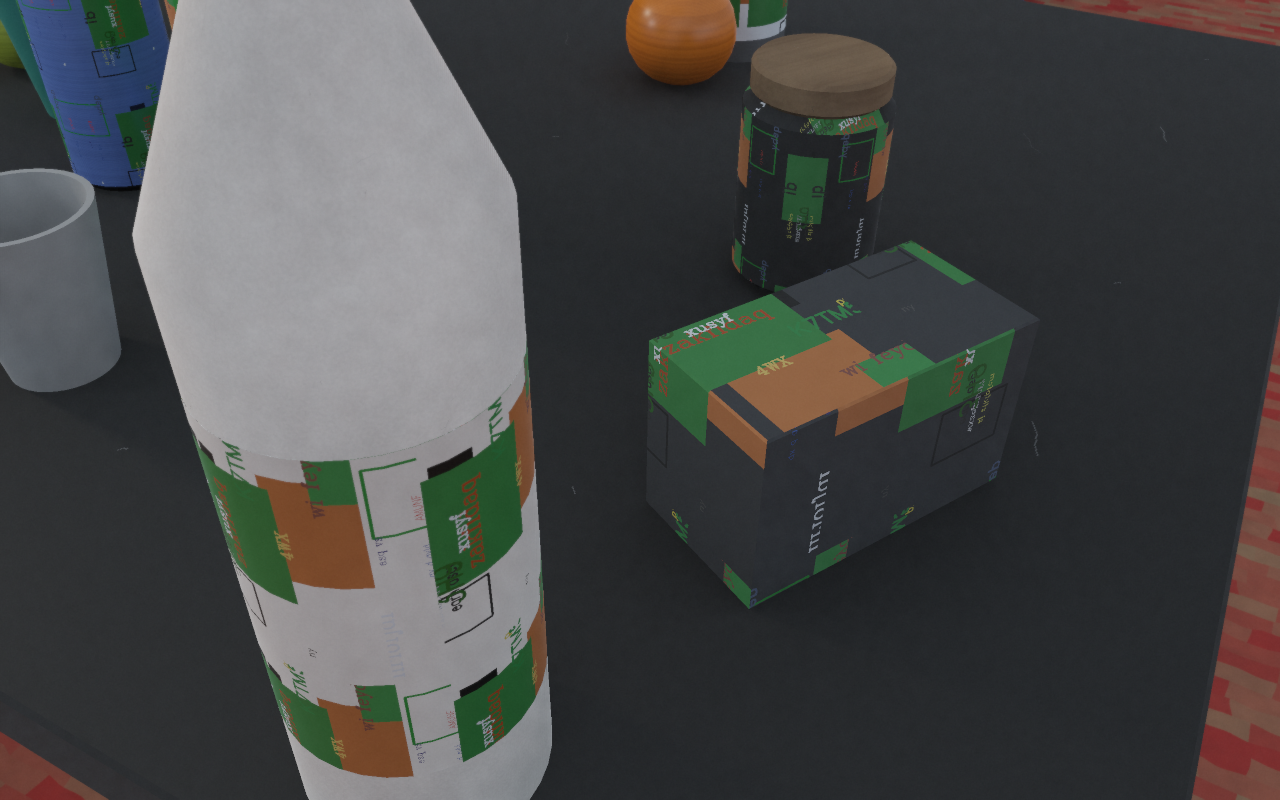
For my depth test, please say which of the box at (x=830, y=414) and the cup at (x=53, y=282) is the farther object.
Answer:
the cup
The jar at (x=811, y=157) from the box at (x=830, y=414), distance in m? A rough figure will do.
Answer:
0.17 m
Which one is farther, camera-wise: the jar at (x=811, y=157) or the spot at pixel (x=804, y=571)?
Answer:
the jar at (x=811, y=157)
